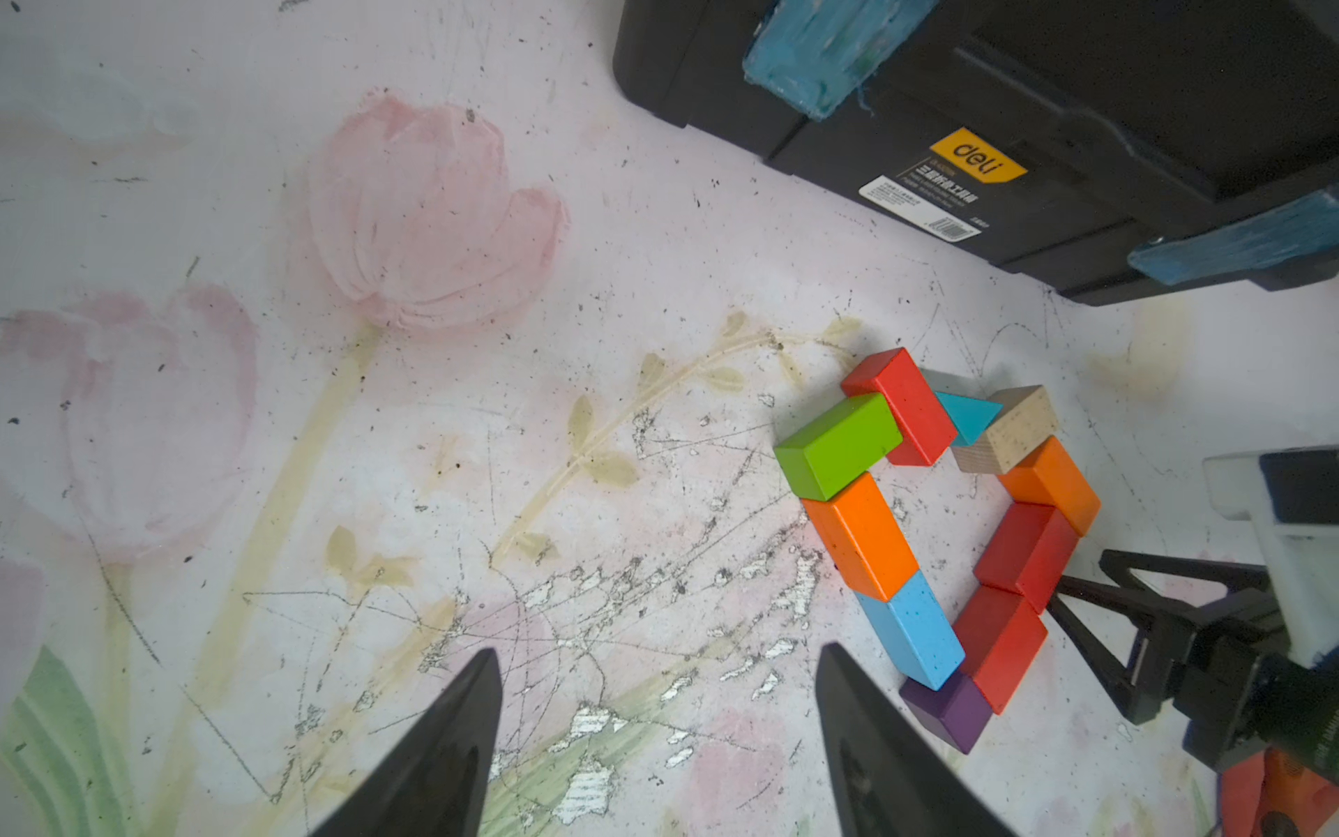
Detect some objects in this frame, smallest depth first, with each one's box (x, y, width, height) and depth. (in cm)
black plastic toolbox: [614, 0, 725, 305]; 20.9 cm
green block: [774, 393, 128, 109]; 24.3 cm
orange block: [802, 472, 117, 130]; 24.7 cm
blue block: [856, 572, 108, 118]; 25.4 cm
purple block: [900, 670, 93, 84]; 25.6 cm
red block: [841, 348, 117, 119]; 26.6 cm
red block: [954, 587, 93, 128]; 27.4 cm
blue block: [935, 393, 67, 53]; 27.8 cm
natural wood block: [952, 386, 107, 89]; 29.2 cm
orange block: [998, 436, 103, 100]; 29.5 cm

